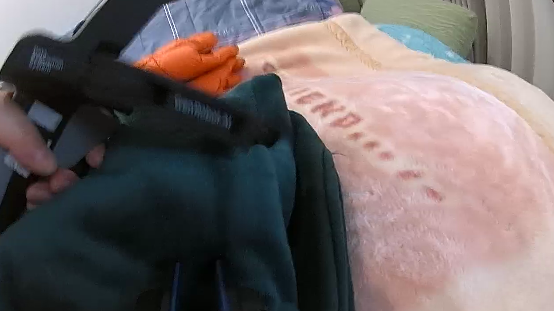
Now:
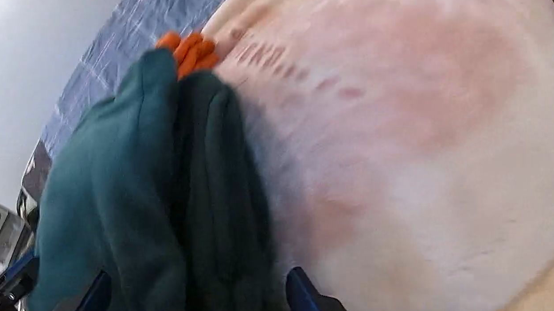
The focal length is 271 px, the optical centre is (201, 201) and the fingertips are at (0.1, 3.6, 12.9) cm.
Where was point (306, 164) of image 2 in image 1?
[378, 237]
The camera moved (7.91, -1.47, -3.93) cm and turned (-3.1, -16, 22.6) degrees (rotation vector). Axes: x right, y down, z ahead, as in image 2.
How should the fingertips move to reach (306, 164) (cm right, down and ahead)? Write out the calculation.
Same point in image 1: (378, 237)
Lens distortion: too large to triangulate
Depth by eye: about 13.7 cm
Right of the camera: about 5.7 cm
Down from the camera: about -2.0 cm
From the fingertips = (right, down, depth) - fingertips = (5.7, -2.0, 13.7) - (0.1, 3.6, 12.9) = (5.6, -5.6, 0.8) cm
If I closed now, would that point be between the fingertips? no
